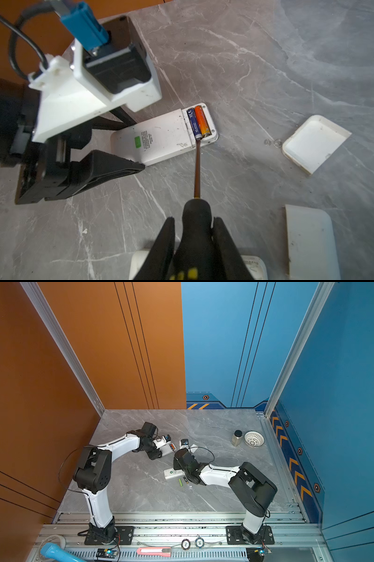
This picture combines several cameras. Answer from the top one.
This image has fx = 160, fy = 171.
Tell me how far into the scene the blue battery at pixel [194, 124] sits, measured from the camera.
The camera is 0.202m from the blue battery at pixel [194, 124].

Straight-line distance, the white battery cover at pixel [314, 143] to the blue battery at pixel [194, 124]?
Somewhere around 0.134m.

What's your best estimate of how long the white battery cover at pixel [314, 143] is?
Roughly 0.057m.

